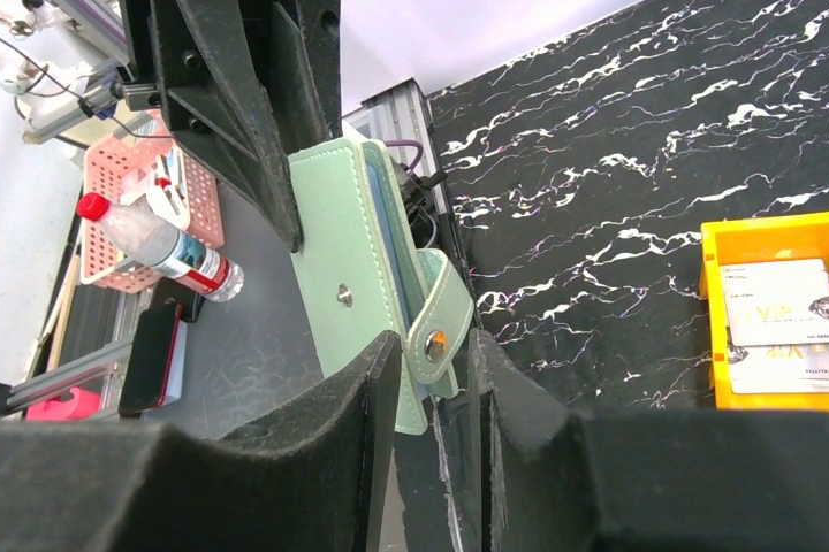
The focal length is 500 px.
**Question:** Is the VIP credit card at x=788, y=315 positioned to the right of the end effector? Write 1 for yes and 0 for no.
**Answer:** 1

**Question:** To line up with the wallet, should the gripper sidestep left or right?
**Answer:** left

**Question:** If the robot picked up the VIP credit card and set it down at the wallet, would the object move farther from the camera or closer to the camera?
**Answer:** closer

